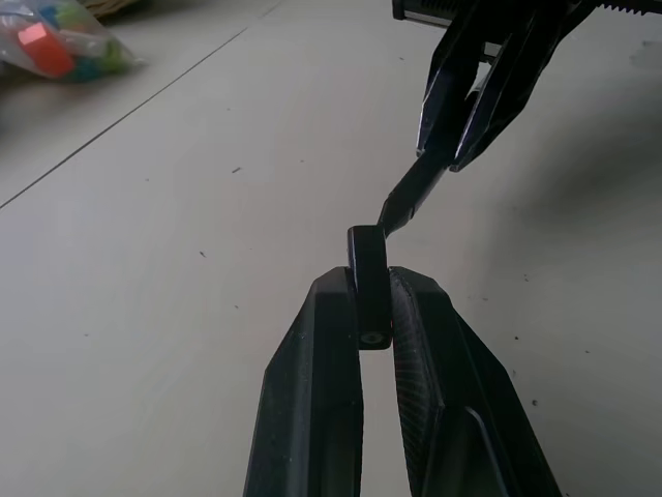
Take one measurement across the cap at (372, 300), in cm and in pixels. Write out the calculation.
Real size ≈ 3.1 cm
Opposite edges: (364, 226), (378, 349)
Apparent size = √((378 - 364)² + (349 - 226)²) = 124 px
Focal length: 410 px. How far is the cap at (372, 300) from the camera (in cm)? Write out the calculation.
Distance = focal length · real size / apparent size = 410 · 3.1 / 124 = 10.2 cm
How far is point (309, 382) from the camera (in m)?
0.061
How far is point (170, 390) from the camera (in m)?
0.121
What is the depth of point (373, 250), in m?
0.100
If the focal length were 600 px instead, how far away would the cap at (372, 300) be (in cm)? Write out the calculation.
Distance = focal length · real size / apparent size = 600 · 3.1 / 124 = 15.0 cm
